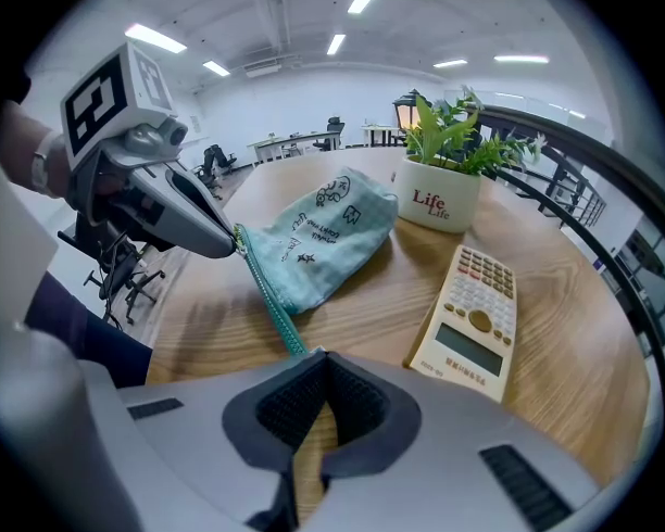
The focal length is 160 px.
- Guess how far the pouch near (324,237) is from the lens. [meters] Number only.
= 0.170
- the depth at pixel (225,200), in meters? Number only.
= 2.583
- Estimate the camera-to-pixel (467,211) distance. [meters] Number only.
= 0.167
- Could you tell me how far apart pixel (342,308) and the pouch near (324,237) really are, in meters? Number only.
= 0.078
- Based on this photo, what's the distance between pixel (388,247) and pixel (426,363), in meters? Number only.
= 0.126
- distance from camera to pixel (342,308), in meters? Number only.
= 0.131
